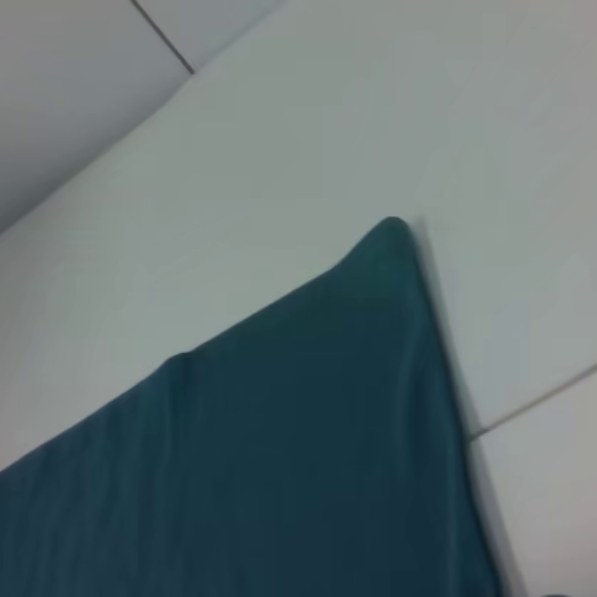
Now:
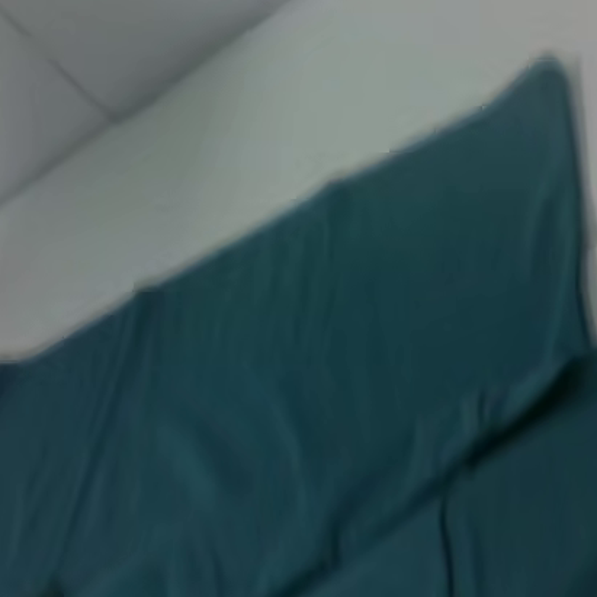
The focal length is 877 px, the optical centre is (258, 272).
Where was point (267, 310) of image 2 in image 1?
[104, 523]
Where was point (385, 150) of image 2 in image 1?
[226, 318]
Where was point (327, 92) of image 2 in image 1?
[157, 249]
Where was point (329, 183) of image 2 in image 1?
[166, 358]
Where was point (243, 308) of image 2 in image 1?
[74, 521]
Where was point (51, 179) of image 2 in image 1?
out of view
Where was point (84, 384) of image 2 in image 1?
out of view
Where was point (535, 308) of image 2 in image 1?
[421, 521]
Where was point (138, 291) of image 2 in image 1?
out of view
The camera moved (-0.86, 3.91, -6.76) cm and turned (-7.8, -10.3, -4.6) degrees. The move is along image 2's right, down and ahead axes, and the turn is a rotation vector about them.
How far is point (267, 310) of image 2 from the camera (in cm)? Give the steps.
In image 1: (104, 523)
Lens distortion: small
Without the rotation = (104, 523) rotated by (7.8, 10.3, 4.6) degrees = (251, 388)
Shift in y = 388 - 310 = 78 px
Pixels from centre = 388 - 272 = 116 px
Depth = (focal length * move down - pixels from centre * move ahead) / shift = (877 * 3.91 - 116 * (-6.76)) / 78 = (3429.07 - (-784.16)) / 78 = 4213.23 / 78 = 54.0 cm
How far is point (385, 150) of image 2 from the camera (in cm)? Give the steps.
In image 1: (226, 318)
Lens distortion: small
Without the rotation = (226, 318) rotated by (7.8, 10.3, 4.6) degrees = (386, 202)
Shift in y = 202 - 150 = 52 px
Pixels from centre = 202 - 272 = -70 px
Depth = (focal length * move down - pixels from centre * move ahead) / shift = (877 * 3.91 - (-70) * (-6.76)) / 52 = (3429.07 - 473.2) / 52 = 2955.87 / 52 = 56.8 cm
